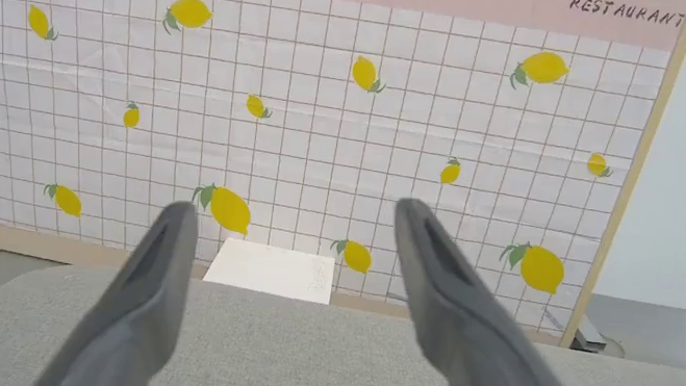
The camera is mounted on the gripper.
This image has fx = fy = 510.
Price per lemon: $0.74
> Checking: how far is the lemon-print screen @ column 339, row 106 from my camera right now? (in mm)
903
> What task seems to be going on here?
No clear task can be seen, as the gripper is open over a grey surface and isn't holding anything.
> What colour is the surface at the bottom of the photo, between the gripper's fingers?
It is grey.
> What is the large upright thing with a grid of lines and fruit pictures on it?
It is a screen or backdrop panel decorated with lemons.
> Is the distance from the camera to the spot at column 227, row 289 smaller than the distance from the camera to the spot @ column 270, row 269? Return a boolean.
True
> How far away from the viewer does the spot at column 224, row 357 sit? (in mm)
385
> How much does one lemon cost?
One lemon costs $0.74.
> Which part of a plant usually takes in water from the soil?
The roots usually take in water from the soil.
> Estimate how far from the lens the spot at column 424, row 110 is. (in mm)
903
